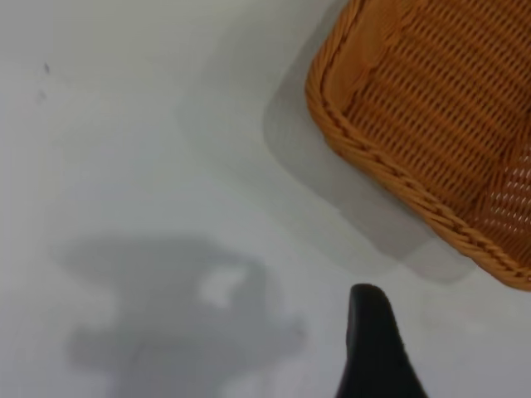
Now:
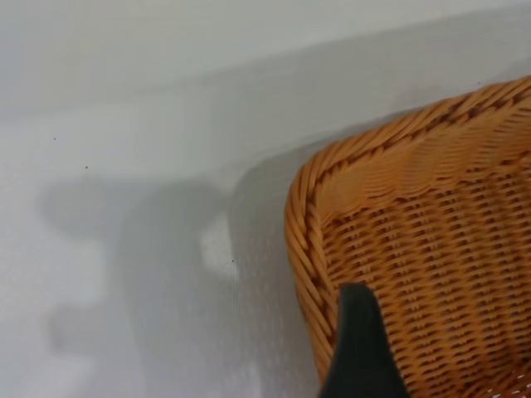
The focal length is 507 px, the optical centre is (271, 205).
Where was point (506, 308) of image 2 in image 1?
on the gripper
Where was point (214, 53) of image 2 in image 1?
out of view
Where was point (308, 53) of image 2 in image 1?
out of view
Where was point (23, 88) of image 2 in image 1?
out of view
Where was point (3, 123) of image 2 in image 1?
out of view
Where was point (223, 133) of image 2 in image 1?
out of view
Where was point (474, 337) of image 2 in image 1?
on the gripper
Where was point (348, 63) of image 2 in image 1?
out of view
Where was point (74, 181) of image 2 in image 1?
out of view
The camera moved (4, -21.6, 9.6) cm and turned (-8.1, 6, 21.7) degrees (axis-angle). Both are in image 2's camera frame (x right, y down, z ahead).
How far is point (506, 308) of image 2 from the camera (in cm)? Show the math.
Match in image 1: it moves with the camera, so can't triangulate
Estimated depth ≈ 11.1 cm
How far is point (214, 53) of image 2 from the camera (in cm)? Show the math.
Match in image 1: out of view, so can't triangulate
Estimated depth ≈ 30.2 cm
